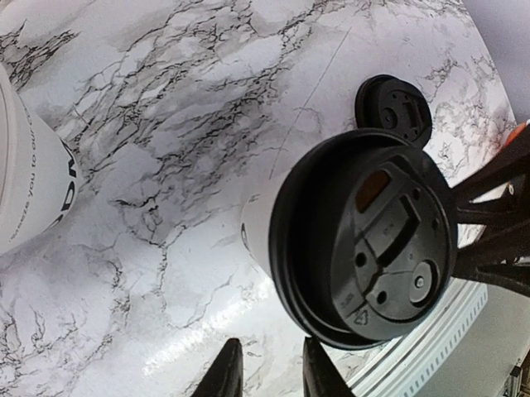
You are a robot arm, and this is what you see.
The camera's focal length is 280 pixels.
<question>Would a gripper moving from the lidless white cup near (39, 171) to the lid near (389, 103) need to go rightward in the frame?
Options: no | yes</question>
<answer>yes</answer>
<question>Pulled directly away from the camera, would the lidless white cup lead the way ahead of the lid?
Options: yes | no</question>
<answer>no</answer>
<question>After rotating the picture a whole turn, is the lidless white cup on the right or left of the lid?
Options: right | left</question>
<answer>left</answer>
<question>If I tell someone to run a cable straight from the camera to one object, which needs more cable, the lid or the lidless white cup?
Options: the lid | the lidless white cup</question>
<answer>the lid</answer>
